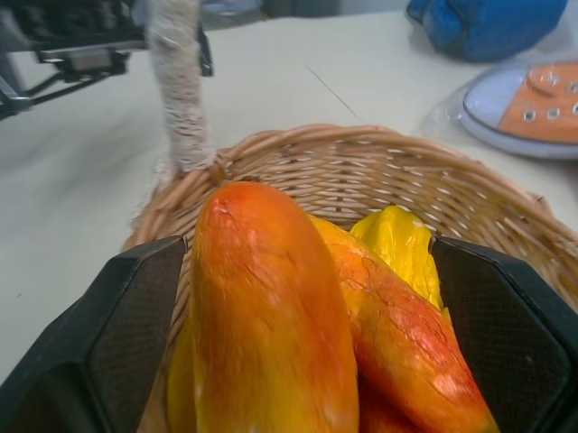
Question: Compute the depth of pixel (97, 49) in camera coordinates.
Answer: approximately 19.3 cm

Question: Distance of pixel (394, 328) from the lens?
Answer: approximately 13.3 cm

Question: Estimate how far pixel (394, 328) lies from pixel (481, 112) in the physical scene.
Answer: approximately 33.6 cm

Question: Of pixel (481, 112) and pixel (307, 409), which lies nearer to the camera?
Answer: pixel (307, 409)

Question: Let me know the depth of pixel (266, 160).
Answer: approximately 20.2 cm

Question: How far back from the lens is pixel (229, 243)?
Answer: approximately 10.2 cm

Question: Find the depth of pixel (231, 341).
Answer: approximately 9.1 cm

